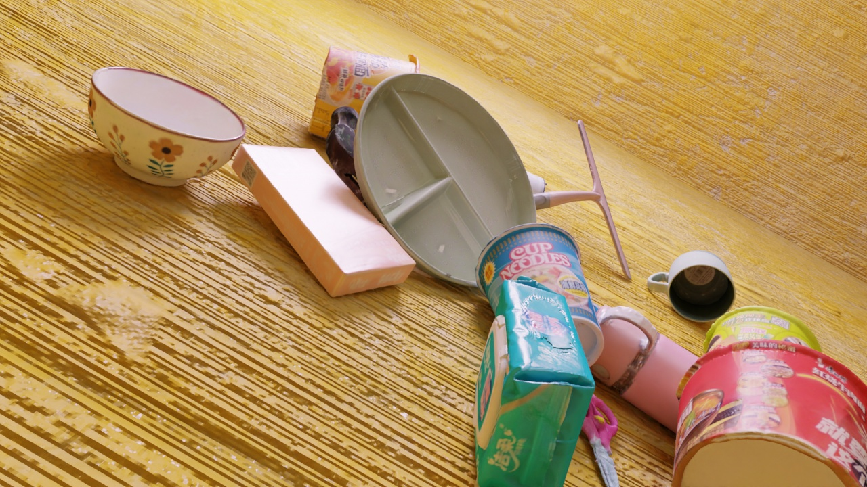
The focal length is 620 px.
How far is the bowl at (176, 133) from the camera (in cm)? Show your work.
Edge pixels: (89, 93), (237, 148)
Physical span ≈ 12.4 cm
Span in pixels = √((237 - 89)² + (148 - 93)²) = 158 px
Depth = focal length × physical span / span in pixels = 620 × 12.4 / 158 = 48.7 cm
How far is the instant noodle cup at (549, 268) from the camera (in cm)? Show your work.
Edge pixels: (477, 266), (604, 340)
Physical span ≈ 12.3 cm
Span in pixels = √((604 - 477)² + (340 - 266)²) = 147 px
Depth = focal length × physical span / span in pixels = 620 × 12.3 / 147 = 51.9 cm
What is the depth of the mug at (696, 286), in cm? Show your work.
Edge pixels: (672, 305), (727, 267)
Physical span ≈ 9.5 cm
Span in pixels = √((727 - 672)² + (305 - 267)²) = 67 px
Depth = focal length × physical span / span in pixels = 620 × 9.5 / 67 = 87.9 cm
